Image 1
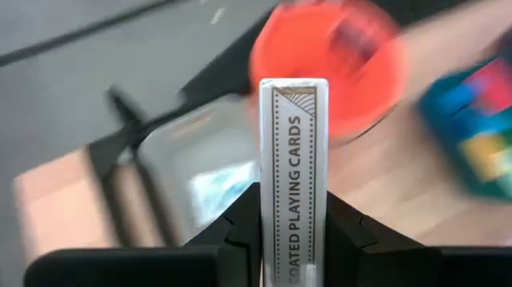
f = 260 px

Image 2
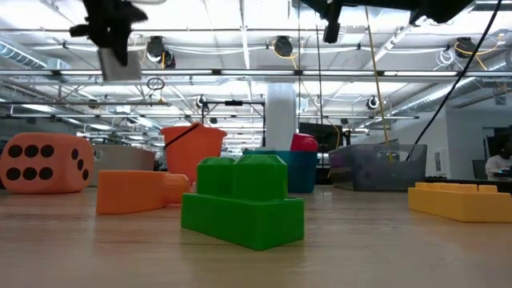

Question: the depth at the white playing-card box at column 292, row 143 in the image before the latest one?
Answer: 7.2 centimeters, roughly.

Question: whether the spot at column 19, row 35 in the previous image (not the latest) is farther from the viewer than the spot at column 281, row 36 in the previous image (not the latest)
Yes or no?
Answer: yes

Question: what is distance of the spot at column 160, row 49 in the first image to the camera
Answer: The depth is 145.0 centimeters.

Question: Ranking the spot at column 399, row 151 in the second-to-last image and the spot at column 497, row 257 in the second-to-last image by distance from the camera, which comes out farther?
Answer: I think the spot at column 399, row 151 in the second-to-last image.

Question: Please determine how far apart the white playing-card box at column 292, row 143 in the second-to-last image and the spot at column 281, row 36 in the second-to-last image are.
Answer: Looks like 28.2 centimeters.

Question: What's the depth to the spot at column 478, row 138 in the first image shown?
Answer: I'd say 35.2 centimeters.

